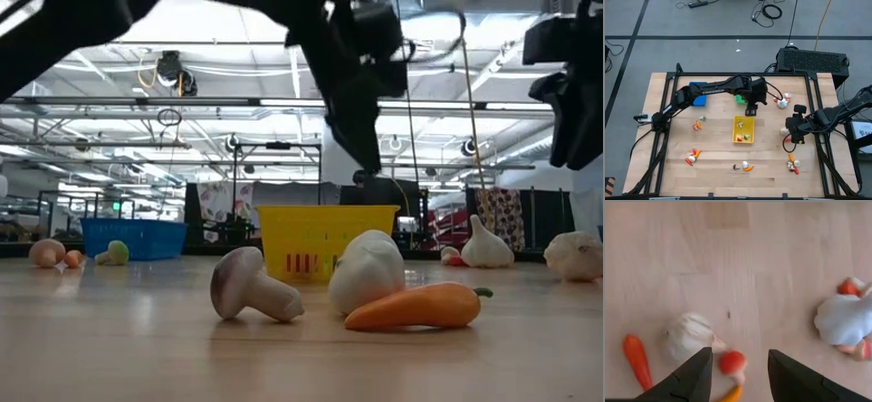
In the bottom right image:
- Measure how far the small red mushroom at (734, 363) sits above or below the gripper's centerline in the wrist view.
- down by 2.1 inches
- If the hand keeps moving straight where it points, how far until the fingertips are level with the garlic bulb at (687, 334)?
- around 2.4 inches
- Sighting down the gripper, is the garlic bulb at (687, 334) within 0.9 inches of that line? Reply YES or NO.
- NO
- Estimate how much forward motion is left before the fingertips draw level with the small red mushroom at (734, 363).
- around 3.2 inches
